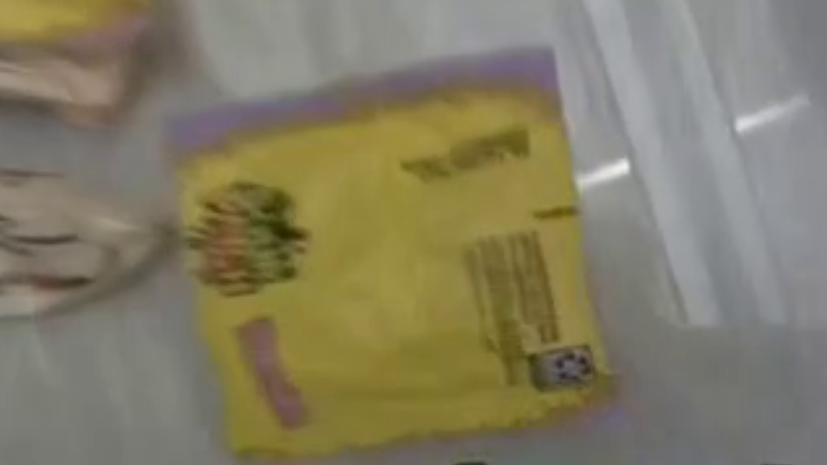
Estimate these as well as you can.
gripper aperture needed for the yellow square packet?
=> roughly 3.0 in
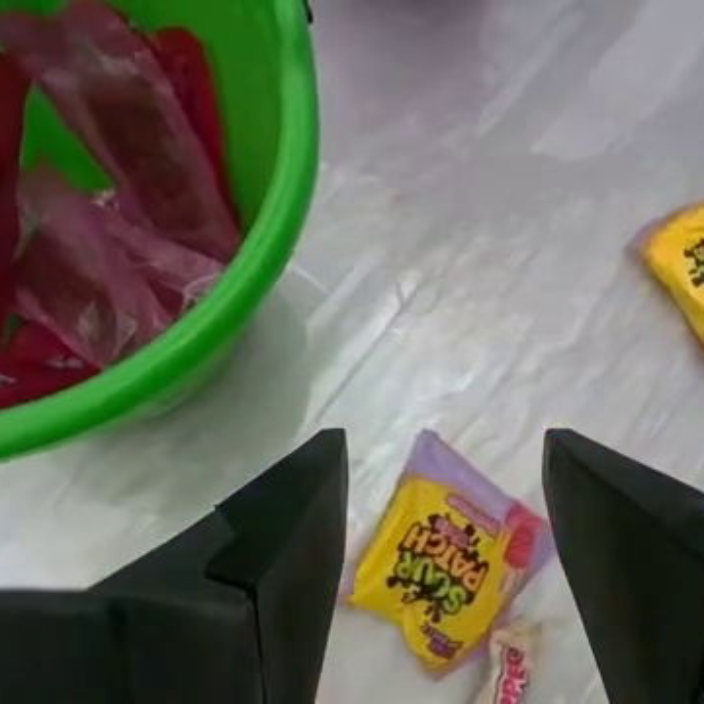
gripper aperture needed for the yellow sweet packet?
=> roughly 2.4 in
